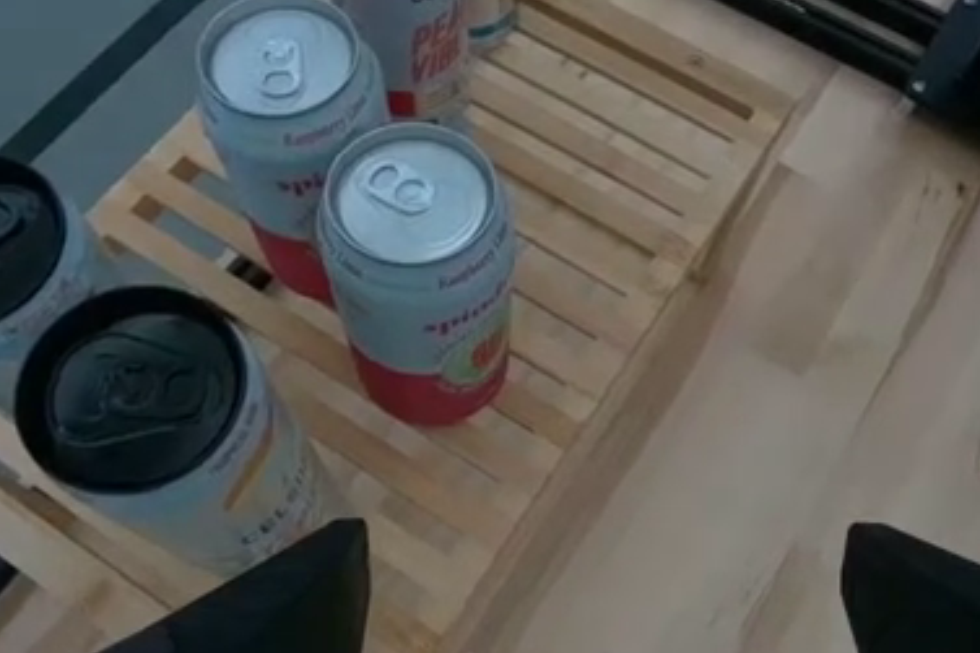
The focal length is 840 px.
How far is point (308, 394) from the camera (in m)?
0.364
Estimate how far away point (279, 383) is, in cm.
36.6
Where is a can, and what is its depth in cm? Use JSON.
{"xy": [284, 61], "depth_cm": 28.1}
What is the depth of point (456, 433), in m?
0.360
